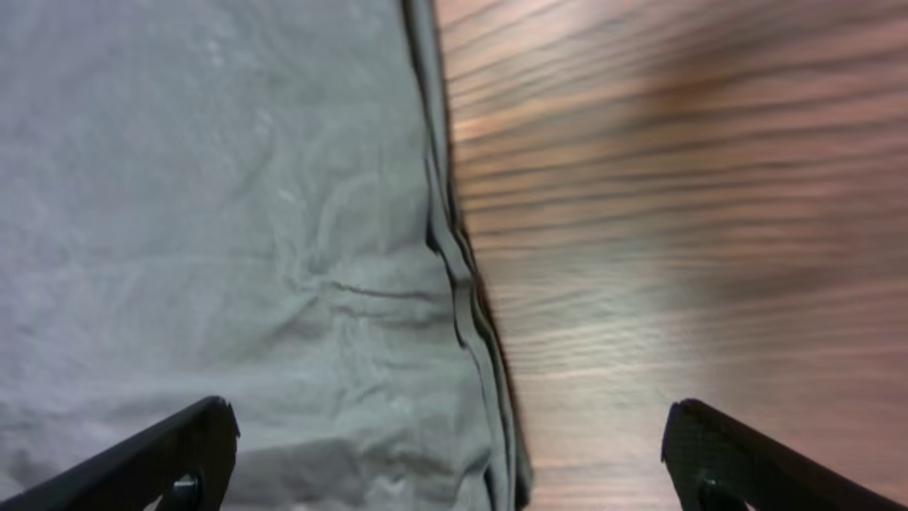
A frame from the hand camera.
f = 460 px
Prompt: Across and up/down, how far is the grey garment seen at x=224, y=192 from where the TCP is pointing?
a. 11 cm left / 1 cm up b. 11 cm right / 1 cm up
Response: a

Prompt: From the fingertips, how far forward (along the gripper axis) is the grey garment seen at x=224, y=192?
a. 25 cm b. 13 cm
Response: b

